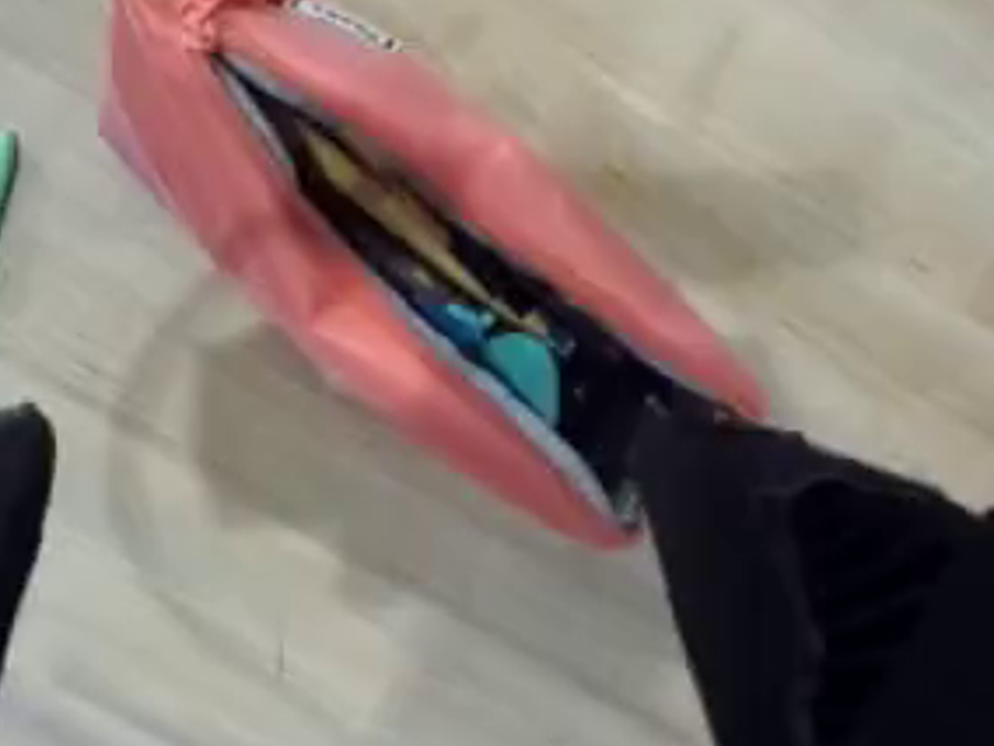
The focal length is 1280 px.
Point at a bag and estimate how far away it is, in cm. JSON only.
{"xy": [397, 229], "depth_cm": 40.4}
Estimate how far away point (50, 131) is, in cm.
42.9
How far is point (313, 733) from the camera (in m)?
0.455
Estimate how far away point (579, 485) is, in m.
0.361
